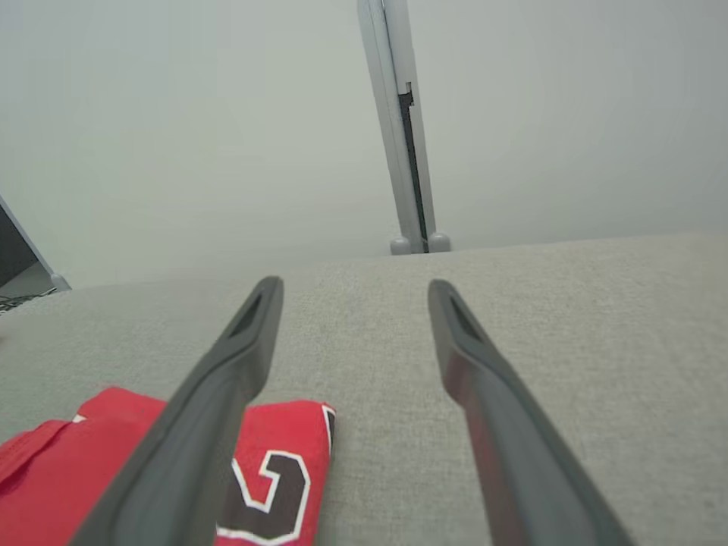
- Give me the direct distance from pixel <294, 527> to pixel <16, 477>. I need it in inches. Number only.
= 6.8
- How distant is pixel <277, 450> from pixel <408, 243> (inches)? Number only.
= 21.1
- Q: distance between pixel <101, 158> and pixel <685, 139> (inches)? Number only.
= 39.8
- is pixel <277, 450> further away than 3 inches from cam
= yes
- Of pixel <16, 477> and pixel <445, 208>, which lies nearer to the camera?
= pixel <16, 477>
